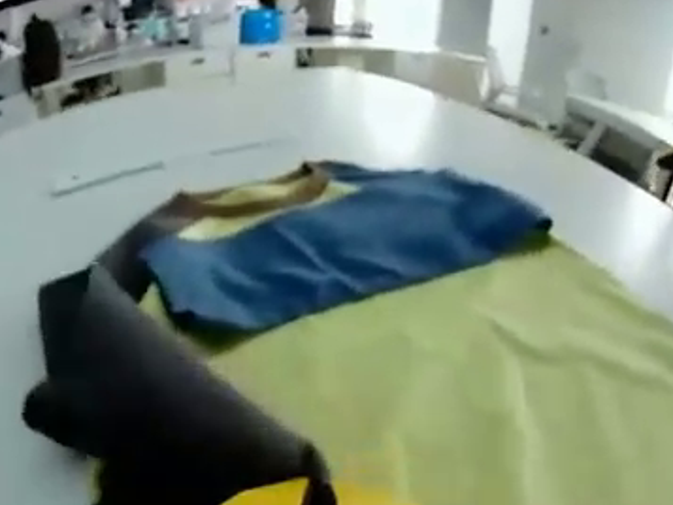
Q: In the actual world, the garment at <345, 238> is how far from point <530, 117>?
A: 324.6 cm
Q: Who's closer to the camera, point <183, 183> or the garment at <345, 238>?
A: The garment at <345, 238>
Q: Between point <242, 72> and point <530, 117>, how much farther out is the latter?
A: 69.7 cm
